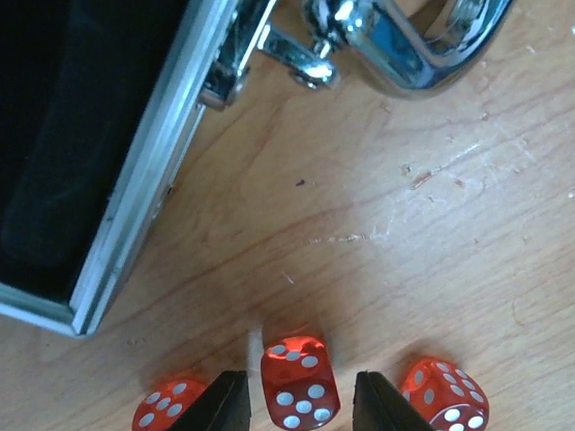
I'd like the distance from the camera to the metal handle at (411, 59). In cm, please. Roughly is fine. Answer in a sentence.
The metal handle at (411, 59) appears at a camera distance of 6cm.
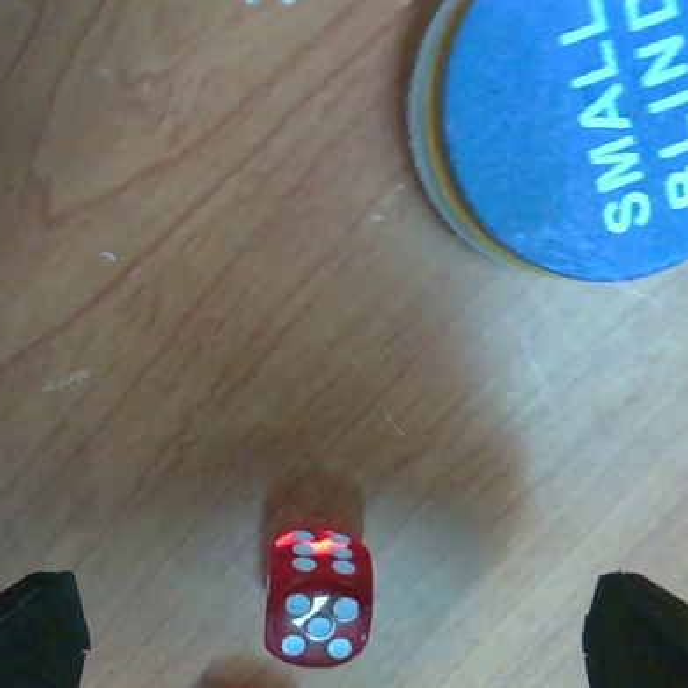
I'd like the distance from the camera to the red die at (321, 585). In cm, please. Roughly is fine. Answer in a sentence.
The red die at (321, 585) appears at a camera distance of 10cm.
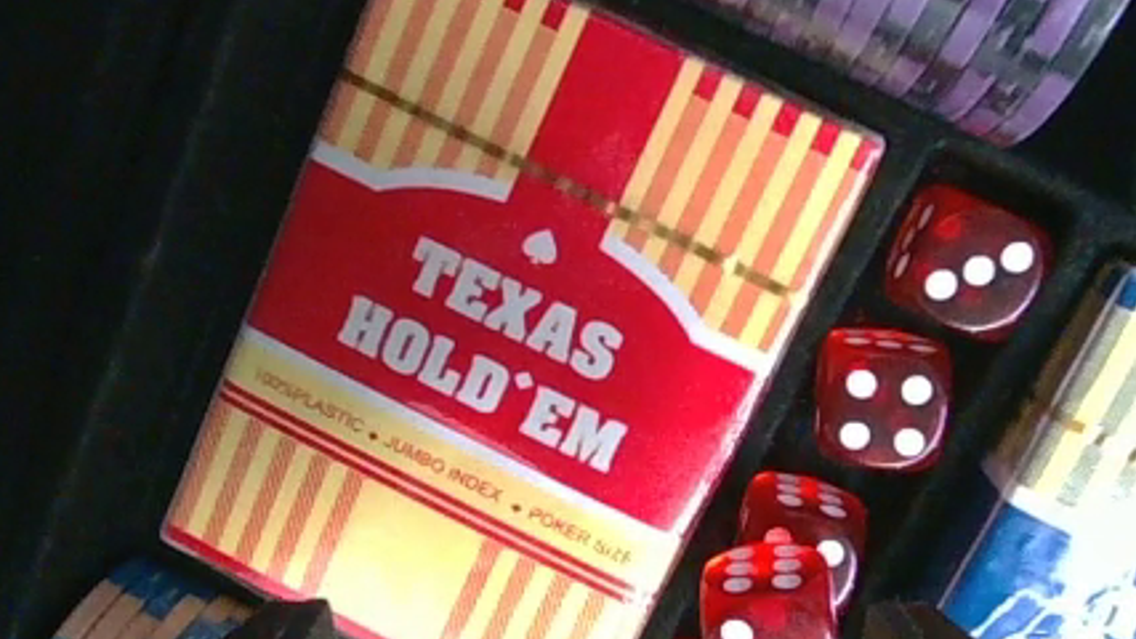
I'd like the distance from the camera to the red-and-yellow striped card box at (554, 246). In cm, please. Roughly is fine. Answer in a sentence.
The red-and-yellow striped card box at (554, 246) appears at a camera distance of 13cm.
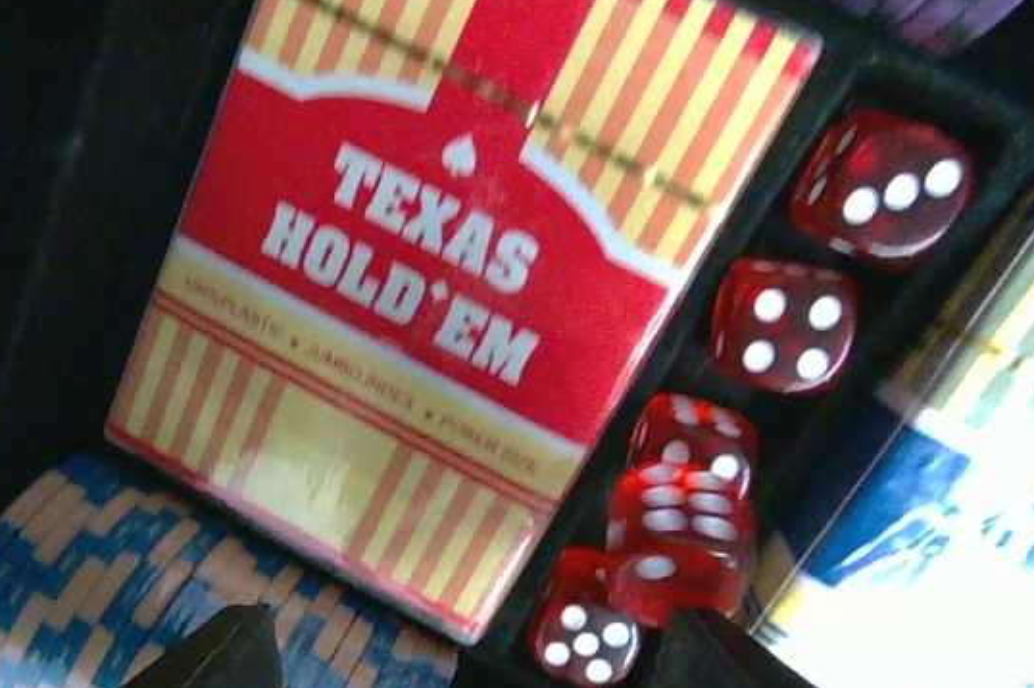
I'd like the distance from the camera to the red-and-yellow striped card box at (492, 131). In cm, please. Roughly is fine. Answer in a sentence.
The red-and-yellow striped card box at (492, 131) appears at a camera distance of 9cm.
